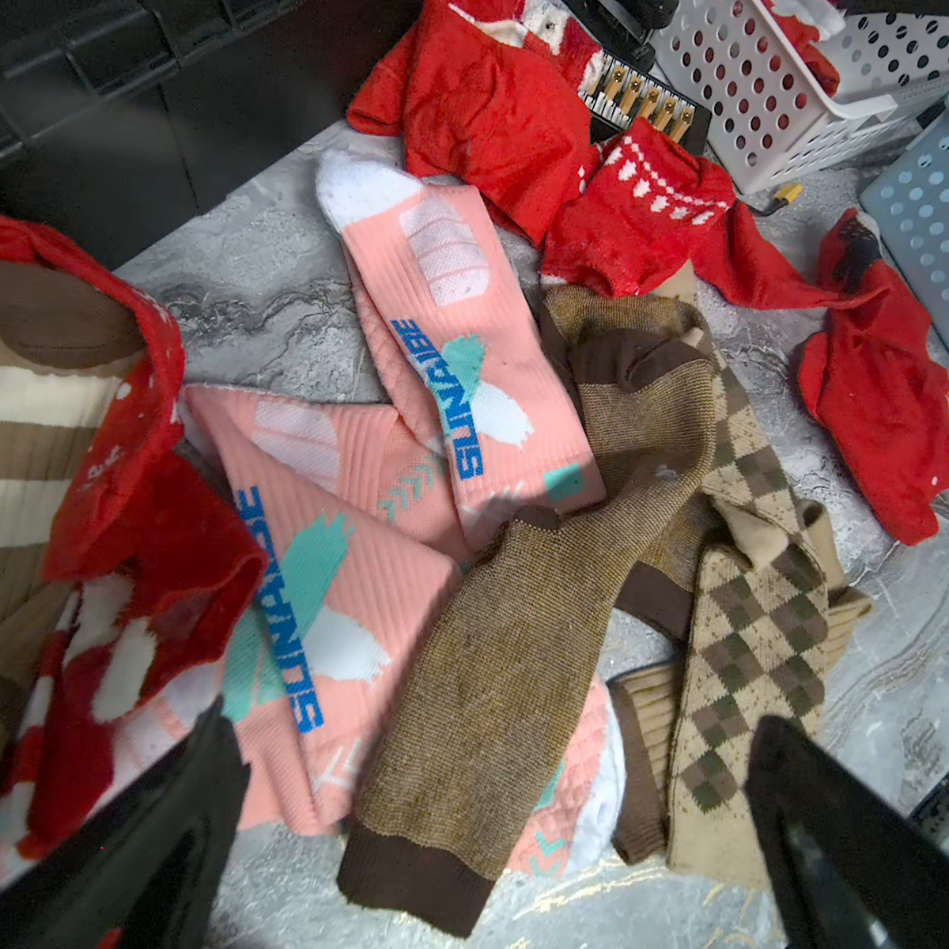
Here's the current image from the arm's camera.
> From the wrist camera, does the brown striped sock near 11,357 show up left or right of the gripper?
Left
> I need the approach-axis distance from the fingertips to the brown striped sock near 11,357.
129 mm
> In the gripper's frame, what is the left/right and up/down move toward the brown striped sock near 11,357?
182 mm to the left / 27 mm up
